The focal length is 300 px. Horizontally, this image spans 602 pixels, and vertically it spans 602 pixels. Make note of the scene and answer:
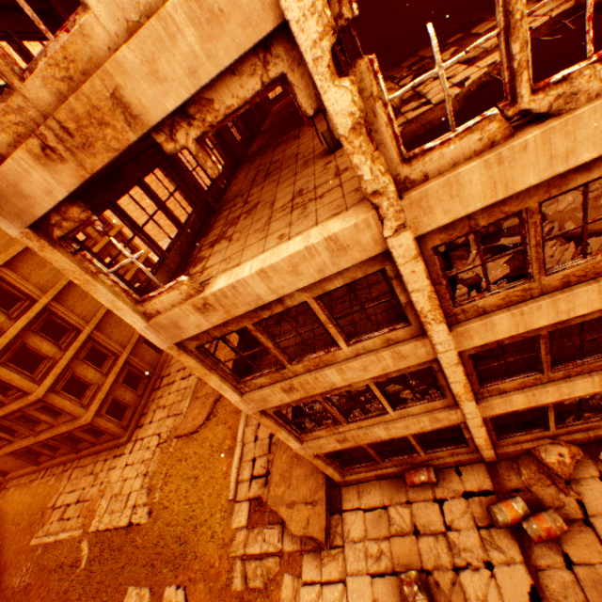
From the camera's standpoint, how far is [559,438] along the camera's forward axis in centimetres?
862

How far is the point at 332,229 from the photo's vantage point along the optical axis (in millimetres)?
4574

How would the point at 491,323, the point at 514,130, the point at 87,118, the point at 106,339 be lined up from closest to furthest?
the point at 87,118 < the point at 514,130 < the point at 491,323 < the point at 106,339

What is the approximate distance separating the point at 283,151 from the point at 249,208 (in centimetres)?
397

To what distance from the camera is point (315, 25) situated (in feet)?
9.69

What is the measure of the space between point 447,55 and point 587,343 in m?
8.39

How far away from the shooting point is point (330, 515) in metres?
10.7

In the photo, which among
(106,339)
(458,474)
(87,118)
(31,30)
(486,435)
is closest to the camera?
(87,118)

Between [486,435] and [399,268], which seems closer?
[399,268]

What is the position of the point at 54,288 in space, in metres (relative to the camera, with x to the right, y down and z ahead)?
(-16.35, -0.84, 19.94)

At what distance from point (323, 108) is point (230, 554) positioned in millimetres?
14873

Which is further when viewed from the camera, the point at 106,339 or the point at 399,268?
the point at 106,339

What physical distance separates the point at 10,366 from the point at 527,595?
23.9 meters

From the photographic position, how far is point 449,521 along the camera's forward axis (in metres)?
8.93

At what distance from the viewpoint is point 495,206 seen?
4305 mm

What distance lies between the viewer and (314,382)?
699 cm

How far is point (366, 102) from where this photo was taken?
11.6ft

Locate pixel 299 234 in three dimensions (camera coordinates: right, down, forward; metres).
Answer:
(-0.02, -1.15, 5.21)

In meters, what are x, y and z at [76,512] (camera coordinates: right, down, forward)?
(-13.82, 13.01, 18.55)

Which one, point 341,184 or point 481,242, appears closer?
point 341,184

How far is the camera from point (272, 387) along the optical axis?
724 centimetres

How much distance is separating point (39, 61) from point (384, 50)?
16.1m

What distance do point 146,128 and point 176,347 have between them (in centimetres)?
411
